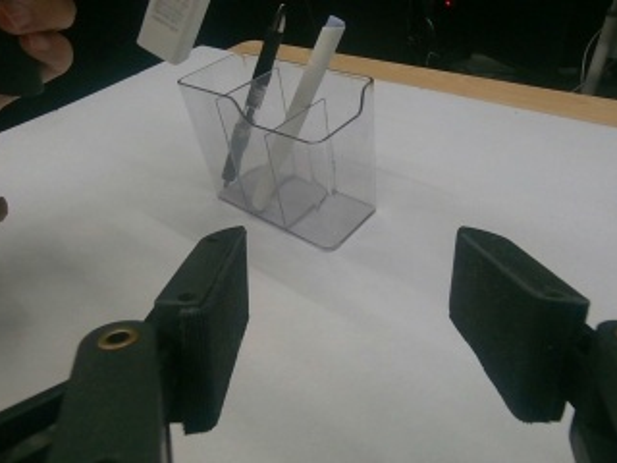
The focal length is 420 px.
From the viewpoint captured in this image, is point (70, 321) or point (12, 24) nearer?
point (12, 24)

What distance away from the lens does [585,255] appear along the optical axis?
26.4cm

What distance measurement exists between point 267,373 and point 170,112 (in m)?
0.381

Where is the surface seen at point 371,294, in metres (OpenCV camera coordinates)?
(0.039, 0.039, 0.261)

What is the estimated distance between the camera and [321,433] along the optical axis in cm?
20.0

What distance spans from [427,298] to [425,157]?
15.8 cm

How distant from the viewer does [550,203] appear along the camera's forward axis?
0.995 ft

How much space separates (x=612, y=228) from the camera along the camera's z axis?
27.8 centimetres

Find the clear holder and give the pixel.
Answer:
(288, 153)

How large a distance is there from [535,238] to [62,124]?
533mm

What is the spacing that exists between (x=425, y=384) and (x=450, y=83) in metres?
0.414

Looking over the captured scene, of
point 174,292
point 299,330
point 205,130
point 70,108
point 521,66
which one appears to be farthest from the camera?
point 521,66

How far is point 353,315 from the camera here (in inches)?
9.84

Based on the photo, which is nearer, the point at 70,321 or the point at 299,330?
the point at 299,330

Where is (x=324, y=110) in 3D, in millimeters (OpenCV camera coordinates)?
(11, -83, 287)

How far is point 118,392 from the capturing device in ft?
0.173

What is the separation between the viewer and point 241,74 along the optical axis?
32.0 centimetres

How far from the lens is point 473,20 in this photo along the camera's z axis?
6.534ft
